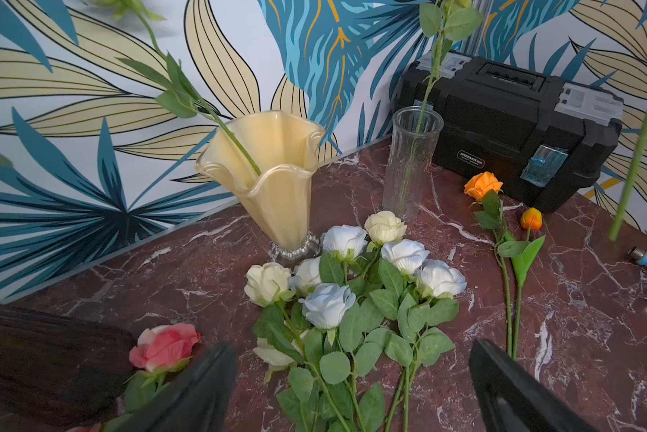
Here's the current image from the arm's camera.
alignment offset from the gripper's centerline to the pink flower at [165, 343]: 0.250 meters left, 0.210 meters down.
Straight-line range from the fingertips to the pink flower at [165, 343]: 0.362 meters.
